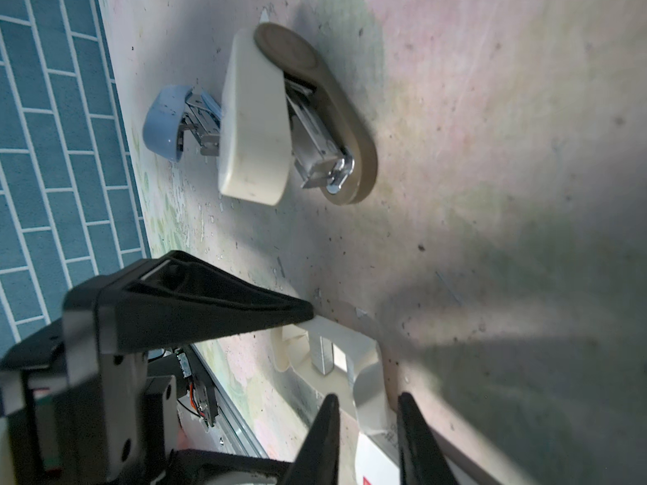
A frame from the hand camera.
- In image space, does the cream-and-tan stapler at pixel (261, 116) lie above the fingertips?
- yes
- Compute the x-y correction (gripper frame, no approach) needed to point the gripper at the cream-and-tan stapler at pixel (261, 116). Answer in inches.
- left 1.1 in, up 3.3 in
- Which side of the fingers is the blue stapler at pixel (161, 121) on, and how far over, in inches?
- left 4.4 in
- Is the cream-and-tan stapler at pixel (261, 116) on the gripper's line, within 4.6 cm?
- no
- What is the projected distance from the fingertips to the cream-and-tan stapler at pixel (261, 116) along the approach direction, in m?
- 0.025 m
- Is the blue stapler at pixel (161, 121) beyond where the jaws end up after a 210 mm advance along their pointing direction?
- no
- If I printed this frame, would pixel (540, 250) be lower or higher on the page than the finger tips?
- higher
